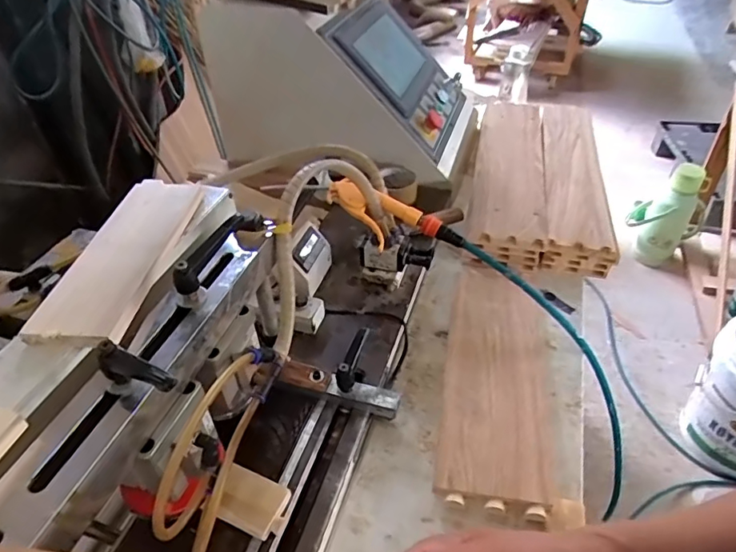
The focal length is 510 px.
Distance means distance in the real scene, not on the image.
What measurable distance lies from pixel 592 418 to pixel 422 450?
3.996 feet

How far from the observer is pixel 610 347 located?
190.7 centimetres

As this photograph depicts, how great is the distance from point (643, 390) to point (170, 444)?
1775 mm

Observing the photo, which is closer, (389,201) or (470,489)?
(470,489)

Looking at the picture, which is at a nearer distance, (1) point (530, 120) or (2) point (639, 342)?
(1) point (530, 120)

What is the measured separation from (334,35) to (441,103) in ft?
0.983

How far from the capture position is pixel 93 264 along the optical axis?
491mm

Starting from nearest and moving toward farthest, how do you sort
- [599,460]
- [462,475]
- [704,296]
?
[462,475] < [599,460] < [704,296]

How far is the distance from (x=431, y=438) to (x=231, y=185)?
0.612 metres

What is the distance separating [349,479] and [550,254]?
1.639ft

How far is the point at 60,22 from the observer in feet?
4.141

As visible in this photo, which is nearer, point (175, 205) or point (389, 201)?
point (175, 205)

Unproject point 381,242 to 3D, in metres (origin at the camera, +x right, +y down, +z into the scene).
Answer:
(0.018, -0.045, 0.679)

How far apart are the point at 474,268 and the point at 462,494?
0.401 meters

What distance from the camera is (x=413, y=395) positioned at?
65.4 cm

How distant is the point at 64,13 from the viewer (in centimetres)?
124.4

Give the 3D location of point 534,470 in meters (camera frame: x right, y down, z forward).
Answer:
(0.182, 0.214, 0.557)

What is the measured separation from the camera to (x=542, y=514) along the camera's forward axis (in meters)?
0.503

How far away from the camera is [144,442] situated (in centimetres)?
41.6

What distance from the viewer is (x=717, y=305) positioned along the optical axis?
2.227 m

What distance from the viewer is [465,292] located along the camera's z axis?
78.9cm

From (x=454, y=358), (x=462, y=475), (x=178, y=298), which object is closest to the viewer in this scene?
(x=178, y=298)

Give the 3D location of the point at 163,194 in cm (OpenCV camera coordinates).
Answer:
(-24.1, -9.6, 59.8)
